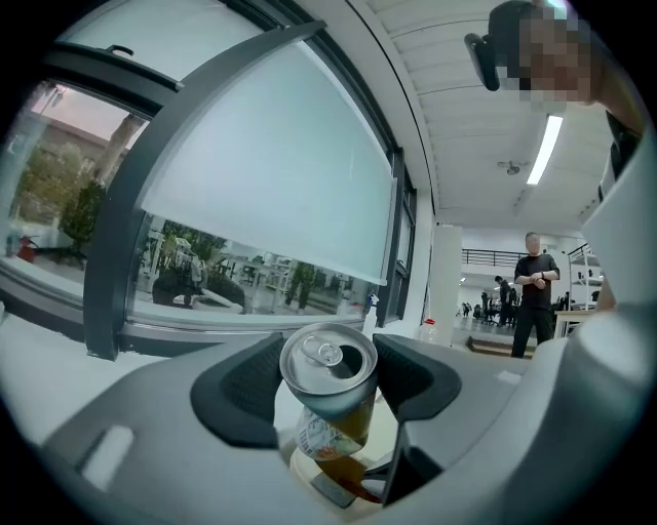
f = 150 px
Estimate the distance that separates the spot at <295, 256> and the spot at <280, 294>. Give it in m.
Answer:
Just about 0.188 m.
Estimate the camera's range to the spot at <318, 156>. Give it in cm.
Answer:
I'd say 70.8 cm.
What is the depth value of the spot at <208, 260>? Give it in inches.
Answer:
Approximately 17.1 in.
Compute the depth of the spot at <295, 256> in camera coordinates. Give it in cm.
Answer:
Estimated at 65.8 cm.
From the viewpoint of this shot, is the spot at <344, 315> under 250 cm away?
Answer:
Yes.
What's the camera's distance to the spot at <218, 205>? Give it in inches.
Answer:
Maybe 16.0 in.
